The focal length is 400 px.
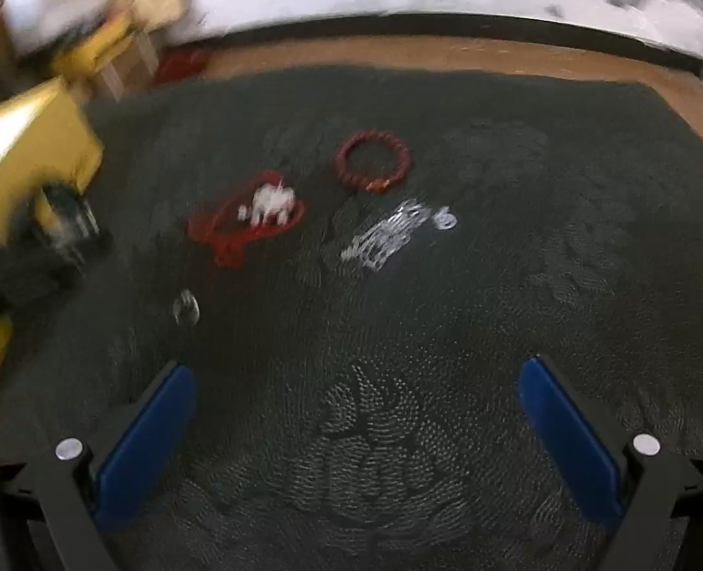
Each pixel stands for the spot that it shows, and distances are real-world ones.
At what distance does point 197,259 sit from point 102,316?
91 mm

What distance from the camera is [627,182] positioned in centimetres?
25.6

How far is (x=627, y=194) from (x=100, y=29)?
1.59 m

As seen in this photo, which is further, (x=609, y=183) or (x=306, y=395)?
(x=609, y=183)

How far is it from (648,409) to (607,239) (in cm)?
12.1

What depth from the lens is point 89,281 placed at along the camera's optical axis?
0.917 feet

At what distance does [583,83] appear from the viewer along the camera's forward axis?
33.8cm

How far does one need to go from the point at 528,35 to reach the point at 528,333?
1.50m

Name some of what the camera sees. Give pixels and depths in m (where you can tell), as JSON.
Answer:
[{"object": "yellow box", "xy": [7, 165]}, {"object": "small silver ring", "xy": [186, 311]}, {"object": "red bead bracelet", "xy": [372, 161]}, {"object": "watch", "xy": [61, 215]}, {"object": "silver chain", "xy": [390, 231]}, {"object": "silver pendant", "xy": [275, 202], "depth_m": 0.285}]

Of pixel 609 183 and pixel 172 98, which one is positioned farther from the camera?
pixel 172 98

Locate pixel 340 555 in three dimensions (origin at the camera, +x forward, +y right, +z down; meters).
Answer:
(0.162, -0.006, 0.133)

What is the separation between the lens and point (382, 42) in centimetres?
132.1

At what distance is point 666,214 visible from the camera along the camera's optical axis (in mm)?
234

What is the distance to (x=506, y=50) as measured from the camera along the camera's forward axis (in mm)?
1200

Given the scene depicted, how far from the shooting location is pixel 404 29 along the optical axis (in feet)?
4.27

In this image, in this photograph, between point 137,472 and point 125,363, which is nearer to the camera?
point 137,472

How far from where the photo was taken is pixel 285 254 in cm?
26.5

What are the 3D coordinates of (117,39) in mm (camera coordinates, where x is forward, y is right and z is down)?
(1065, -880, -883)
